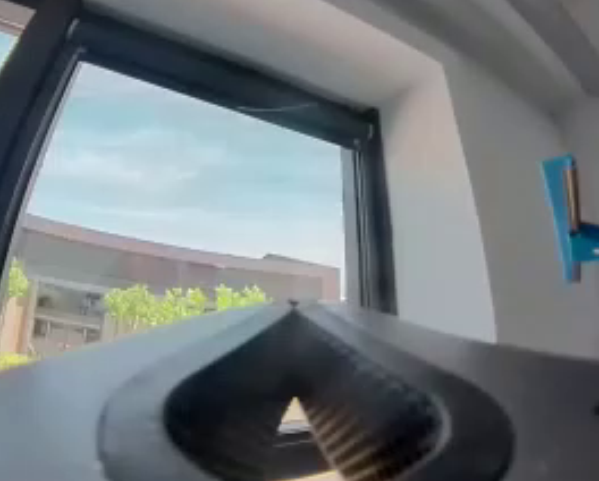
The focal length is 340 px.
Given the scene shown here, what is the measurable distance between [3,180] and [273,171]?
1.915ft

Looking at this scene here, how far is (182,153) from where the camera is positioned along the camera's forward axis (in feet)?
2.371

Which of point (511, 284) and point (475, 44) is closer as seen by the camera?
point (511, 284)

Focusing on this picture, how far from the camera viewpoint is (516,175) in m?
0.827

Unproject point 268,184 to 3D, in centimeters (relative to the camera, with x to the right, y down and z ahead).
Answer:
(-7.6, -13.5, 83.7)

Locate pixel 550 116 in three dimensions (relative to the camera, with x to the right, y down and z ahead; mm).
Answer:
(1131, -482, 1255)

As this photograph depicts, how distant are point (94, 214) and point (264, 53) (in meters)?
0.527

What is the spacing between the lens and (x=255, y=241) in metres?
0.806

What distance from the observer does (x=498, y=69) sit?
3.363 feet

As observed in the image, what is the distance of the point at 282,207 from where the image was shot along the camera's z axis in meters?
0.854

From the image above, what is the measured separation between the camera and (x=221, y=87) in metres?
0.704

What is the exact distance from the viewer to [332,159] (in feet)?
3.136

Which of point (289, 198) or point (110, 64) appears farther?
point (289, 198)

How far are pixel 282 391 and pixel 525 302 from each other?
0.776 metres

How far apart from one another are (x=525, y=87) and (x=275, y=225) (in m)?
1.150

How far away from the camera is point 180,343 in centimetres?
8.7

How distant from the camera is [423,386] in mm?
72

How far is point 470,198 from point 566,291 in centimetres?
47.7

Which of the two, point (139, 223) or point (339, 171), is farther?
point (339, 171)

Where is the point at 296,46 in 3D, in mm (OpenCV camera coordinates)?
(-8, -447, 703)

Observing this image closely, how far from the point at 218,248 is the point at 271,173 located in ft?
0.753
